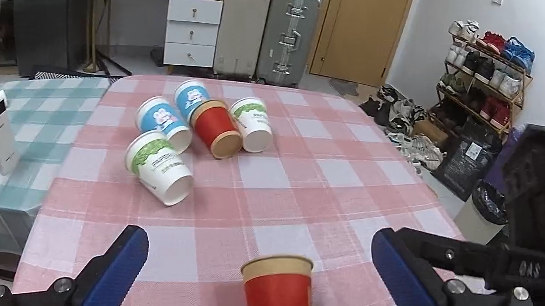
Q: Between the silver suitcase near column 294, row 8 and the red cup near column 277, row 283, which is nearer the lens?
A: red cup
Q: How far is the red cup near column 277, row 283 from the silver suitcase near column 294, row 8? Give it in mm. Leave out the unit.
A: 1784
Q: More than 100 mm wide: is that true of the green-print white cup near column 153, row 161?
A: No
